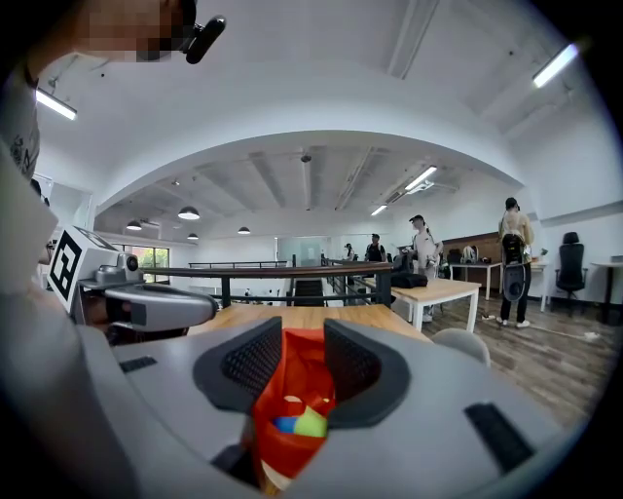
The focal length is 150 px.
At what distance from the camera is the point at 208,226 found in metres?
5.537

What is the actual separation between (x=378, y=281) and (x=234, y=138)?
1805 millimetres

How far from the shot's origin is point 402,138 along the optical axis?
40.35 inches

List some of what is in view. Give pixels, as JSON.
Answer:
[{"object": "blue block", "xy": [284, 424]}, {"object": "green block", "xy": [309, 422]}]

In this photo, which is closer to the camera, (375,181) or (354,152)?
(354,152)

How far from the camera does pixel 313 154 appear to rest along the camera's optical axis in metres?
3.146

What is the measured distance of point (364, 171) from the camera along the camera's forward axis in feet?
11.711

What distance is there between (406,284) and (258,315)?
1256mm

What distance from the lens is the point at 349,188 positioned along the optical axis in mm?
4279

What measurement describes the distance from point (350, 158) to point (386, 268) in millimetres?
3304

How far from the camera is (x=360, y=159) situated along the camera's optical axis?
10.166ft

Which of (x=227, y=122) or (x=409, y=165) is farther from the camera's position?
(x=409, y=165)

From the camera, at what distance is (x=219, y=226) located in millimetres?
5549

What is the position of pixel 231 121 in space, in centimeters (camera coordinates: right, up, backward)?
(-74.6, 131.4, -113.1)

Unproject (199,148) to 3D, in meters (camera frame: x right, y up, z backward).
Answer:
(-1.056, 1.016, -1.120)

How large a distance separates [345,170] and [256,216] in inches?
144.82

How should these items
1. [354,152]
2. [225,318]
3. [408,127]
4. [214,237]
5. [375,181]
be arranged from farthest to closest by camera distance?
[214,237]
[375,181]
[354,152]
[408,127]
[225,318]

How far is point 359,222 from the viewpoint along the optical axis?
5.426 meters
